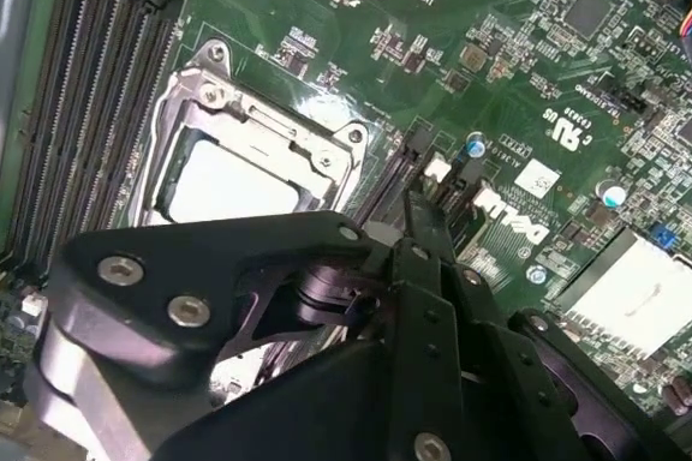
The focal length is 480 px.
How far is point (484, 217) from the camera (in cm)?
15.9
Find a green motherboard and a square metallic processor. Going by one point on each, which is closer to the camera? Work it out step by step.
Green motherboard: at (554, 59), depth ≈ 15.9 cm
Square metallic processor: at (637, 295), depth ≈ 18.6 cm
Compare the depths: 15.9 < 18.6
Closer: green motherboard
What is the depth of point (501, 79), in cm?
16.3
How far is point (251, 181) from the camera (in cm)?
18.0
